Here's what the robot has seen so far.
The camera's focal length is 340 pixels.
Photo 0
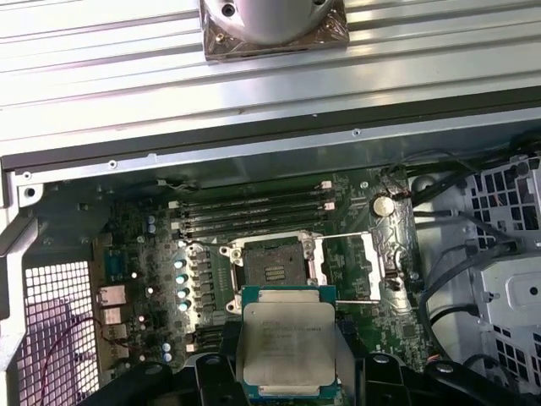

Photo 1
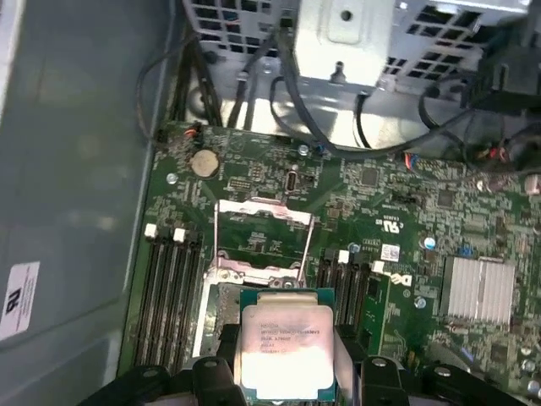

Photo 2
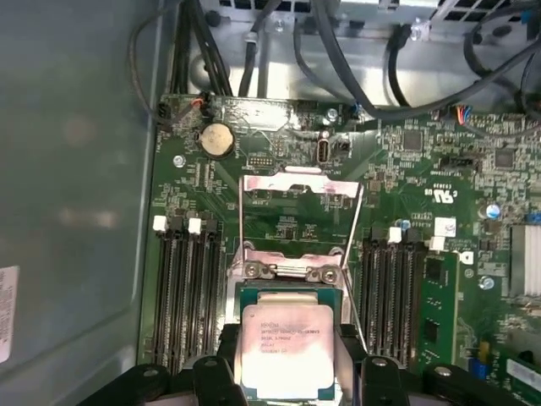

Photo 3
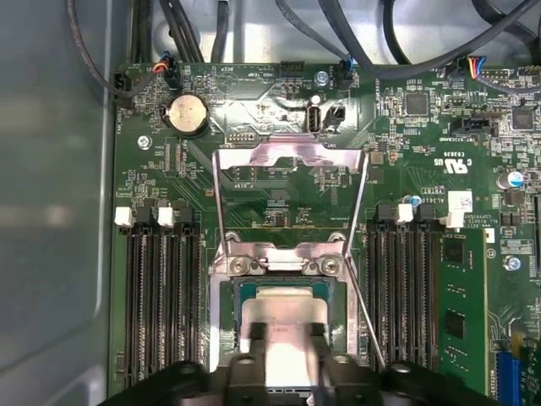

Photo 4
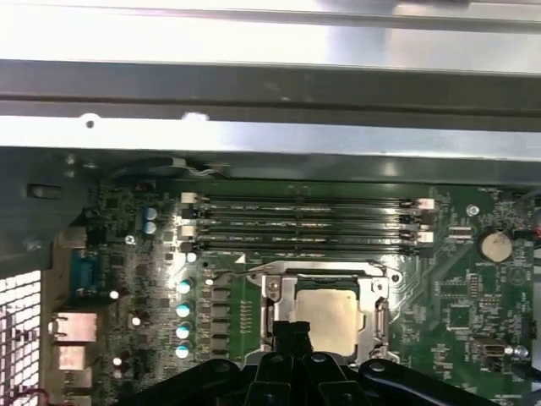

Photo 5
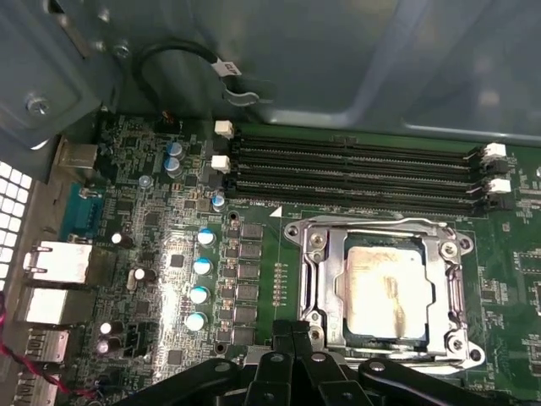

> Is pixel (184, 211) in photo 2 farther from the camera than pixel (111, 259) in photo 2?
yes
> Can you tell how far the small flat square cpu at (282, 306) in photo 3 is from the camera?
It's roughly 6.4 inches from the lens.
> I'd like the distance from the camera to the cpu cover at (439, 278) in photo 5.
The depth is 6.6 inches.
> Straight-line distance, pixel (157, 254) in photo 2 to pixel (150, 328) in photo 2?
About 1.8 inches.
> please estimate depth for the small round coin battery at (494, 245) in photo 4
Somewhere near 8.6 inches.
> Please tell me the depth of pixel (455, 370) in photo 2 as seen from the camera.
Its depth is about 4.1 inches.
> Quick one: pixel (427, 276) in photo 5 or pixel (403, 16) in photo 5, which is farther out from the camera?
Looks like pixel (427, 276) in photo 5.
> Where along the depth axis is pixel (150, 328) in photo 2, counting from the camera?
Around 8.1 inches.
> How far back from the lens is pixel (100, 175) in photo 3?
6.6 inches, roughly.
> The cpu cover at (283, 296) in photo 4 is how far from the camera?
Maybe 8.4 inches.
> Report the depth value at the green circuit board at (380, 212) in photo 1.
Close to 9.8 inches.
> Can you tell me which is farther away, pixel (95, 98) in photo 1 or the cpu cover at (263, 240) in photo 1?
The farther one is the cpu cover at (263, 240) in photo 1.
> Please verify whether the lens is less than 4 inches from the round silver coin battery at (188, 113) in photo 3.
no
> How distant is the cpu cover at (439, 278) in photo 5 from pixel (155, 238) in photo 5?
Roughly 5.8 inches.
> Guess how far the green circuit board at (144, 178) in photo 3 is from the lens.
Estimated at 7.0 inches.
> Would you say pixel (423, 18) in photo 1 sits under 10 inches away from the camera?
yes
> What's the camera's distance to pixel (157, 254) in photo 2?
The camera is 8.2 inches from pixel (157, 254) in photo 2.
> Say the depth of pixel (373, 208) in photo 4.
Close to 8.7 inches.
